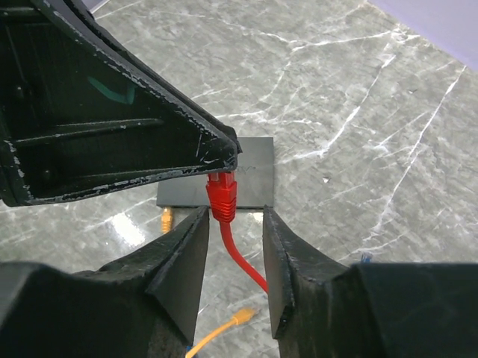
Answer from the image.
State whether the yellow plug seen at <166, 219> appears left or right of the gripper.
The yellow plug seen at <166, 219>? left.

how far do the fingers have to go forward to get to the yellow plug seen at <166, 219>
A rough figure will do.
Approximately 5 inches.

